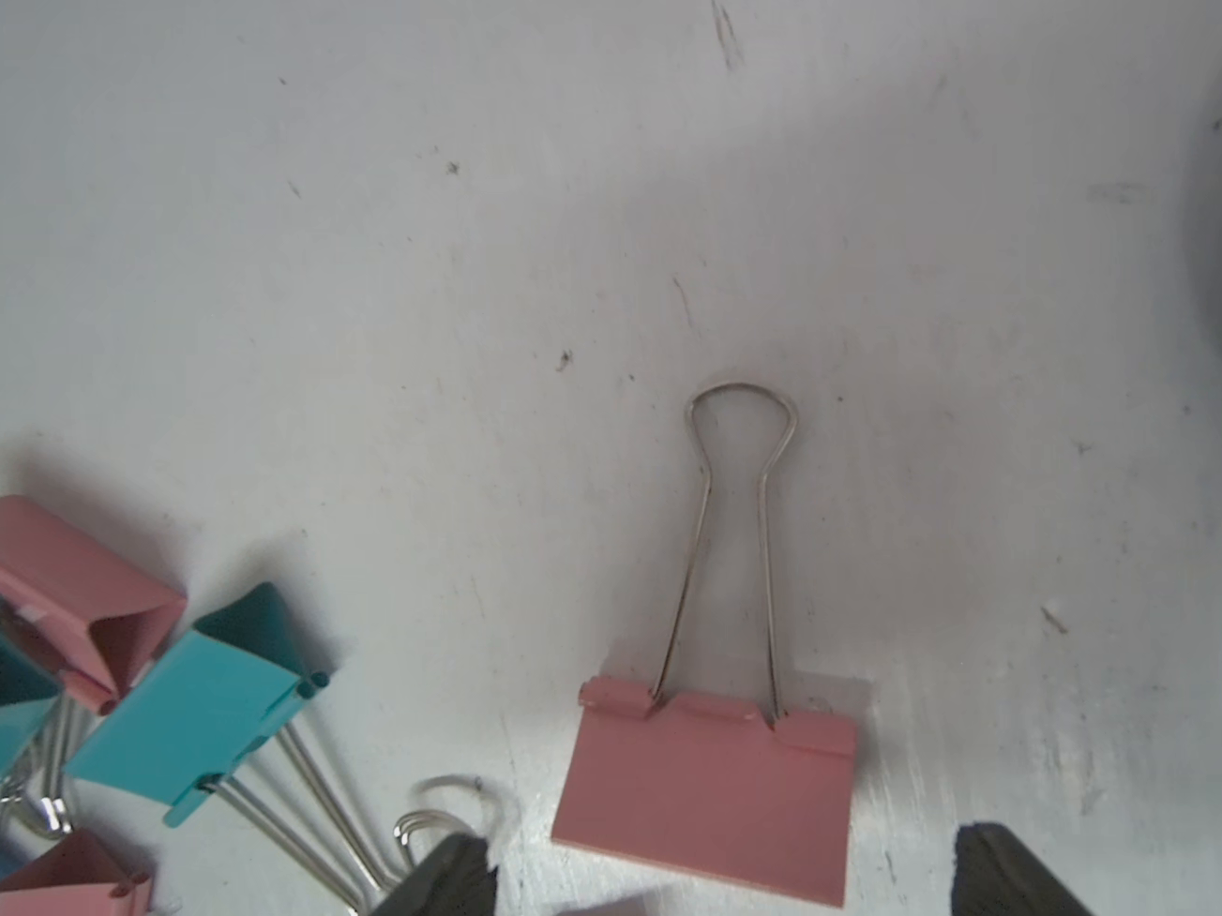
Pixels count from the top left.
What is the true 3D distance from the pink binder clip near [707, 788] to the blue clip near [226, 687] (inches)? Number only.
3.8

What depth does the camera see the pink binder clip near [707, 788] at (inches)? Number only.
4.2

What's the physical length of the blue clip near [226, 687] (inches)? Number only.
1.9

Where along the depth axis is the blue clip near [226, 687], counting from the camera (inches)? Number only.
4.9

